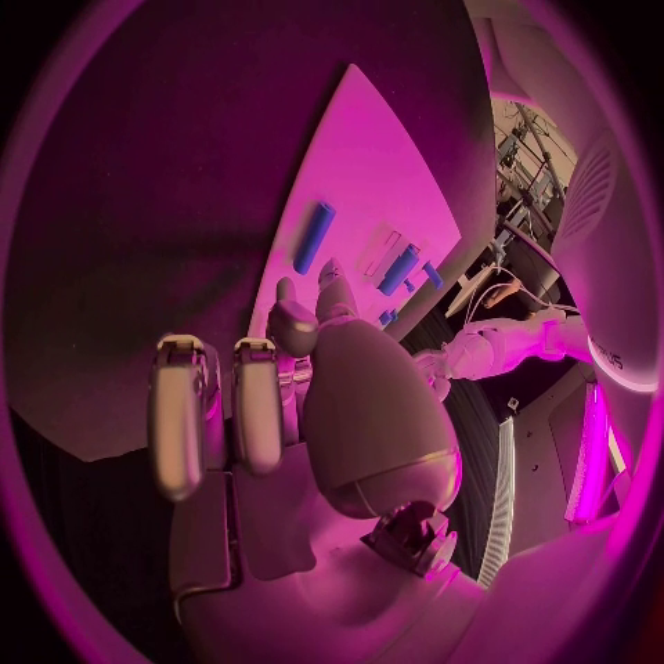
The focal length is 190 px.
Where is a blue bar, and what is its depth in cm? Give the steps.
Position in the image: (314, 235)
Opposite edges: (296, 270), (327, 204)
Span in pixels = √((327 − 296)² + (270 − 204)²) = 73 px
Physical span ≈ 4.8 cm
Distance = focal length × physical span ÷ span in pixels = 190 × 4.8 ÷ 73 = 12.5 cm
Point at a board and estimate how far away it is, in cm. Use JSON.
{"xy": [375, 166], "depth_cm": 12.4}
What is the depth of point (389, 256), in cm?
20.8
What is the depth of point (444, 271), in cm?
45.2
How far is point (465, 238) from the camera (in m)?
0.360
